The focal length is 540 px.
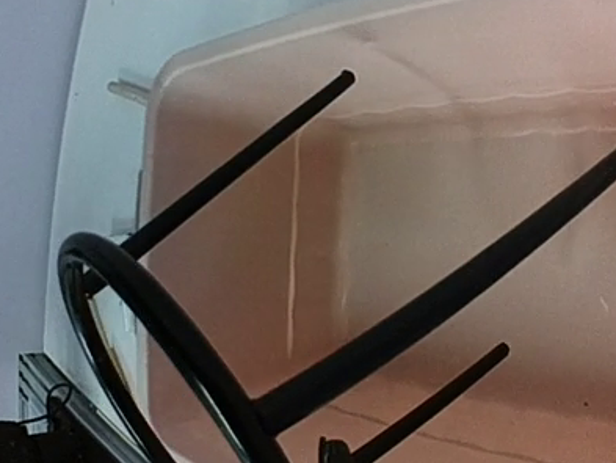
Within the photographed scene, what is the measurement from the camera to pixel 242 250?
31.5cm

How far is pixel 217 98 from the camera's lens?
27.7 centimetres

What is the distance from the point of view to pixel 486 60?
21.5 cm

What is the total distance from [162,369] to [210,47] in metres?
0.168

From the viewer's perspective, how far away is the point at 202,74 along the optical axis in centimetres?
25.9

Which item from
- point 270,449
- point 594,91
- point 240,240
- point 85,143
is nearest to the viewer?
point 270,449

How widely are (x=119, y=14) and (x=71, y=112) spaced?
0.533 ft

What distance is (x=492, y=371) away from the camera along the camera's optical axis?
11.56 inches

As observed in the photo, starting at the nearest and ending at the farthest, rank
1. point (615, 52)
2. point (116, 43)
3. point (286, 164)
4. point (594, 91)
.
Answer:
point (615, 52) < point (594, 91) < point (286, 164) < point (116, 43)

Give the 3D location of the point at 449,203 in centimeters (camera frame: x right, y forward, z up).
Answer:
(8.5, 31.6, 1.6)

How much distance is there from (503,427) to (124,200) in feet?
1.472

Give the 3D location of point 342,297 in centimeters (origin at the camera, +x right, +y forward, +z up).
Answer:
(2.4, 36.7, -4.5)

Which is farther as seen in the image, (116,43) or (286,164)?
(116,43)

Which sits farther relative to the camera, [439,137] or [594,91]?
[439,137]

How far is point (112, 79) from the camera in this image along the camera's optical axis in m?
0.604

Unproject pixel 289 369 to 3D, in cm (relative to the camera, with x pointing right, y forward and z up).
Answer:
(-1.2, 34.5, -9.0)

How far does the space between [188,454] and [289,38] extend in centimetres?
20.5

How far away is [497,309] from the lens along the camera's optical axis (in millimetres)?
294

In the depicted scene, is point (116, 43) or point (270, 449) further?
point (116, 43)

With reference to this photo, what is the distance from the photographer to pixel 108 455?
1.881ft

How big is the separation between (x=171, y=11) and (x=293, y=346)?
14.78 inches

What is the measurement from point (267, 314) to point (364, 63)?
16.7cm

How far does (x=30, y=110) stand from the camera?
671 mm
